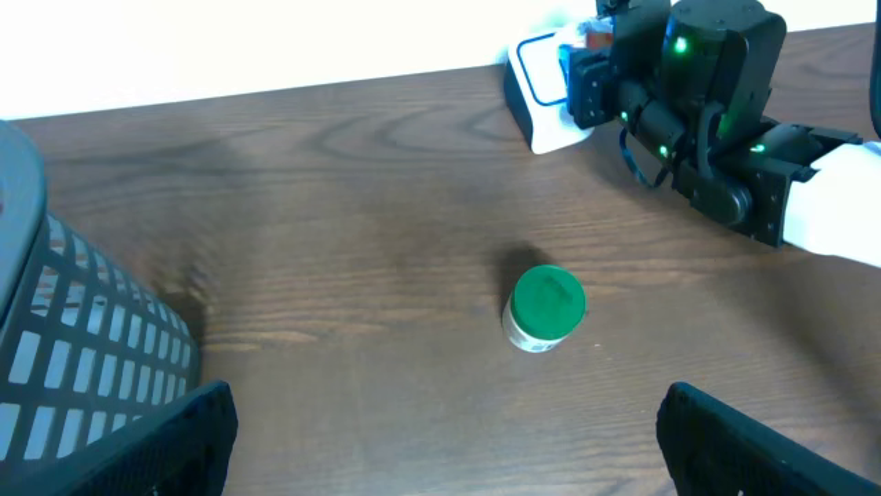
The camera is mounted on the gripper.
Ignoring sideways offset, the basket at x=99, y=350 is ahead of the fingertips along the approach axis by 15.8 centimetres.
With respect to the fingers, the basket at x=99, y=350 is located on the left.
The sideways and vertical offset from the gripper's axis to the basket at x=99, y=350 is 22.4 centimetres to the left and 11.5 centimetres down.
